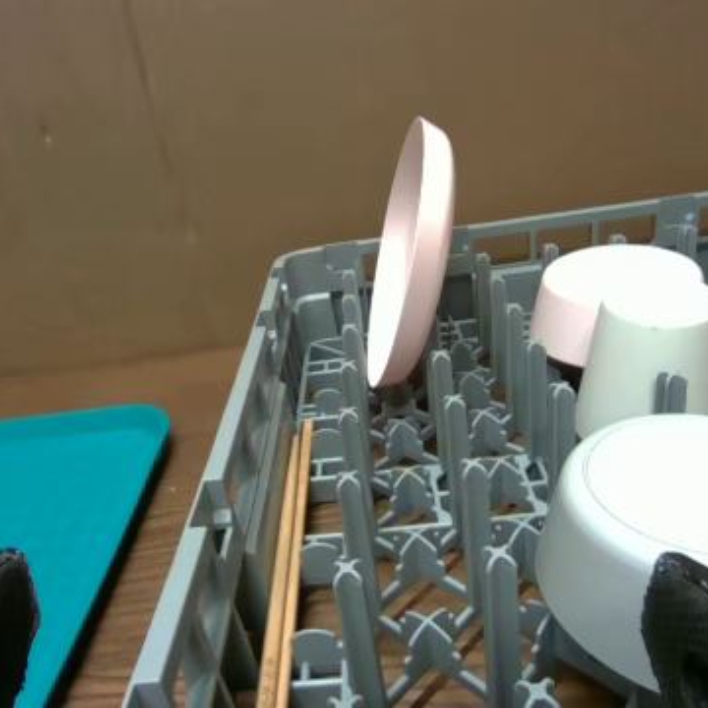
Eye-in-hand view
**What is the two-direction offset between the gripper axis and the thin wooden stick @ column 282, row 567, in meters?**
left by 0.028, down by 0.157

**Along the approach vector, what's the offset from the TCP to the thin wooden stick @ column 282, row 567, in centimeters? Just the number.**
17.1

